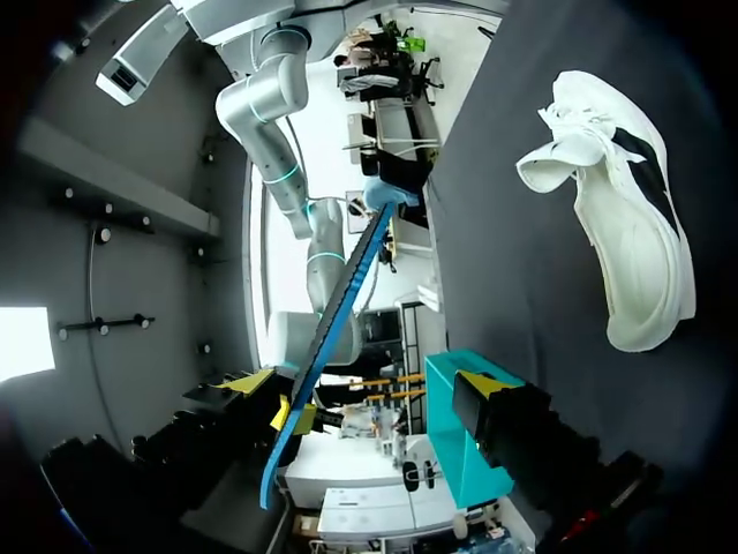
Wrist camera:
Along the viewing direction, how far away is the spot at pixel <370, 478> (meters)? No need to be exact. Digits only. Answer: 2.5
Give the depth of the spot at pixel <215, 132> relative to the camera. Answer in meters. No need to be exact. Digits only. Answer: 2.8
In three-dimensional space, how far apart are the spot at pixel <439, 159> and the spot at pixel <367, 359> (meters)? No need to be exact. Digits only. Answer: 2.0
Can you tell how much farther the camera is from the spot at pixel <418, 285> than from the spot at pixel <367, 359> (meters)? No need to be exact. Digits only. Answer: 0.8
I'm wondering how far the spot at pixel <442, 115> is from the spot at pixel <215, 132>. Answer in meters. No need to be exact. Digits only. Answer: 3.4
For my depth test, please say which of the spot at pixel <389, 346> and the spot at pixel <439, 159> is the farther object. Answer: spot at pixel <389, 346>
Measure the straight-line distance from the spot at pixel <389, 346> to the spot at pixel <418, 285>. Answer in meters. No need to be exact. Digits only. Answer: 0.9
Depth reading at the spot at pixel <442, 115> (meters)? No need to be exact. Digits only. Answer: 2.3
